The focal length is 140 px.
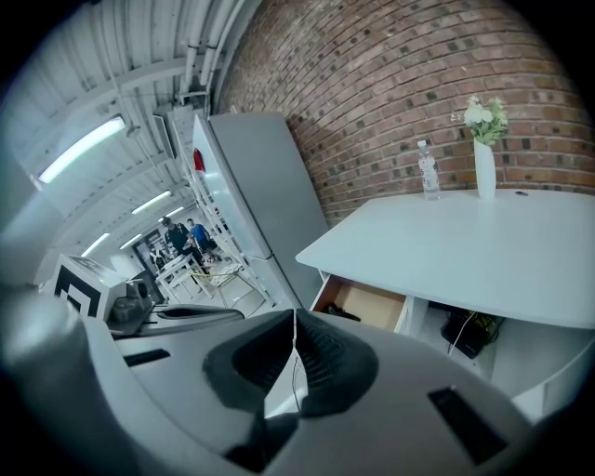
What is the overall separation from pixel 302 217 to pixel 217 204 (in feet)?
2.032

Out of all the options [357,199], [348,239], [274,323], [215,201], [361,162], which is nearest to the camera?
[274,323]

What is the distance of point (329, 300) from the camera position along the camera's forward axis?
20.25 inches

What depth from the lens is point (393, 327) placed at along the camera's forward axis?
0.333 meters

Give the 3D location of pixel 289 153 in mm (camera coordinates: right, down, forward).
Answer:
(-49, -547, 800)

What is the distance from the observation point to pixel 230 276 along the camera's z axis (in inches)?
50.19

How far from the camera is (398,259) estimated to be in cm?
26.4

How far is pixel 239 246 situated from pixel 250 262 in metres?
0.156

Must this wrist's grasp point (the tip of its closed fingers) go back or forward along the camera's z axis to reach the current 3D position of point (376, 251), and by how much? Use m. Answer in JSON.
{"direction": "forward", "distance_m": 0.218}

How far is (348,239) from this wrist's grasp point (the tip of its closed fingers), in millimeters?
380

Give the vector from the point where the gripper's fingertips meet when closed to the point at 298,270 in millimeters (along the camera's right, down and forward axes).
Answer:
(16, 129, 760)

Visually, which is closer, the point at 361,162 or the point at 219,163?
the point at 219,163

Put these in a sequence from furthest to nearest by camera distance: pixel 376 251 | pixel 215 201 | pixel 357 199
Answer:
pixel 215 201 → pixel 357 199 → pixel 376 251

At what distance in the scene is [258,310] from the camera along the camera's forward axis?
136.0 cm

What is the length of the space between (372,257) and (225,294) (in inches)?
86.01

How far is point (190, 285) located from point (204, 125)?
10.984 feet

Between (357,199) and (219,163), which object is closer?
(219,163)

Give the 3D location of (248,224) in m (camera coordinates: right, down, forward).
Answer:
(-0.238, -0.081, 0.666)

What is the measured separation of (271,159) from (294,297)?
0.840 metres

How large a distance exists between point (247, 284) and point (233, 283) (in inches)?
16.58

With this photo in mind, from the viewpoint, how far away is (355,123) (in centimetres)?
55.8

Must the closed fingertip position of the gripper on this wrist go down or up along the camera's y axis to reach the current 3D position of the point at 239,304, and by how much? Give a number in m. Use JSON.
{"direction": "down", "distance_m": 0.728}

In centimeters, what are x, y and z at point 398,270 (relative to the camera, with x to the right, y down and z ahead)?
(19.9, 5.7, 24.1)

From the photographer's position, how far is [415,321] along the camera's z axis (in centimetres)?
43.9

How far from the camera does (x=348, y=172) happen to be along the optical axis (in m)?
0.753

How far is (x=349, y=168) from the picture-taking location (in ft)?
2.409

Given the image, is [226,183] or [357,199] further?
[357,199]
